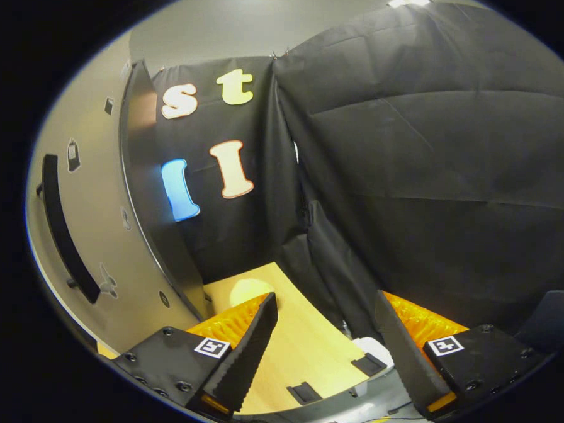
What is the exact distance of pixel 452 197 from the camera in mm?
391

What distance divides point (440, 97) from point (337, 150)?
16.49 inches

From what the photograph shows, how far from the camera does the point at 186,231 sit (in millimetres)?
854

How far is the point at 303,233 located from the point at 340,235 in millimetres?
211

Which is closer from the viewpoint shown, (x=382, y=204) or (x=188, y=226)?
(x=382, y=204)

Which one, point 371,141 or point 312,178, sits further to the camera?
point 312,178

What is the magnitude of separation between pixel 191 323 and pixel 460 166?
0.80m

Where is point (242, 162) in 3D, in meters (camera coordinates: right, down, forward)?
(-0.201, -0.267, 0.945)

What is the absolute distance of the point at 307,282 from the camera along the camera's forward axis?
1032 millimetres

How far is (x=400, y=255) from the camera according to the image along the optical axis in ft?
1.88

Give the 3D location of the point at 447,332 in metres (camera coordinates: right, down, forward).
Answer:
(0.081, 0.074, 0.060)

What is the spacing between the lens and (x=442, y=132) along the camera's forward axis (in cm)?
36.7

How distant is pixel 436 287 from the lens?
47.2 cm

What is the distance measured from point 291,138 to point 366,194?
1.711 ft

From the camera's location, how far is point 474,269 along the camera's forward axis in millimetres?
356

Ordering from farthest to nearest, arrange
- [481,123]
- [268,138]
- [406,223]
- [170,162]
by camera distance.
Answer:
1. [268,138]
2. [170,162]
3. [406,223]
4. [481,123]

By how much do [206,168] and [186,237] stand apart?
36.4 cm

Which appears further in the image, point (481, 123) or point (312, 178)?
point (312, 178)

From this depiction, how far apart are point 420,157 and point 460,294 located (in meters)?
0.52

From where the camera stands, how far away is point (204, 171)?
0.87 m

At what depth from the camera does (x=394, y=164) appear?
20.41 inches

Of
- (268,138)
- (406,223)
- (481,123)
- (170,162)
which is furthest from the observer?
(268,138)

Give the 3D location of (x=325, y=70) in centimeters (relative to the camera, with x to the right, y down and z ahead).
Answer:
(13.5, -64.2, 61.3)
